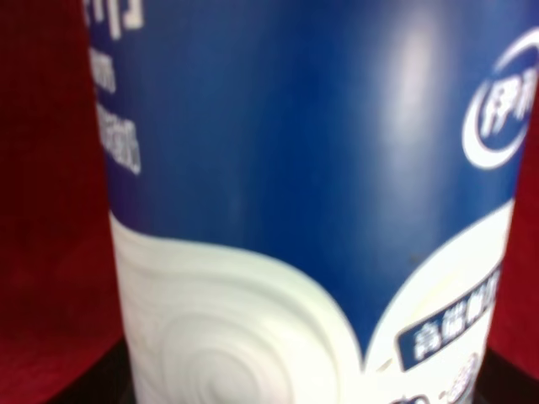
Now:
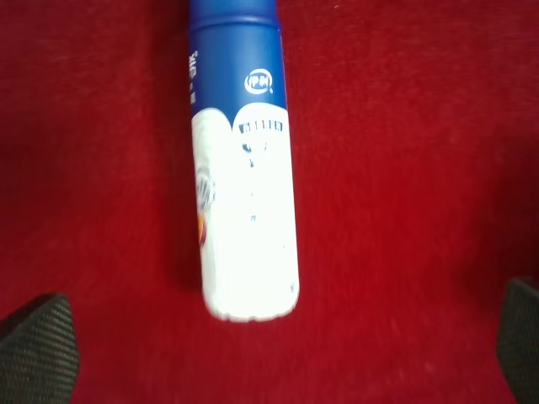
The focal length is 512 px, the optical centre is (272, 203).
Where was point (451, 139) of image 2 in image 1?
out of view
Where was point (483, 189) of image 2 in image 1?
out of view
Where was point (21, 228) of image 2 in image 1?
out of view
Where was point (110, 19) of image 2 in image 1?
out of view
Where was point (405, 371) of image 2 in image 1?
out of view
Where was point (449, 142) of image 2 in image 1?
out of view
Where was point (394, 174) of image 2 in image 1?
out of view
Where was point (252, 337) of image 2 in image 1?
out of view
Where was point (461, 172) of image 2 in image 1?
out of view
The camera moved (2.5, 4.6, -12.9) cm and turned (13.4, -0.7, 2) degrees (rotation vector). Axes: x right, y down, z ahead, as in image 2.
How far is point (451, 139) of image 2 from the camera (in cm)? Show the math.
In image 1: out of view, so can't triangulate
Estimated depth ≈ 30.5 cm
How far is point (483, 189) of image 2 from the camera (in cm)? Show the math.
In image 1: out of view, so can't triangulate
Estimated depth ≈ 31.1 cm
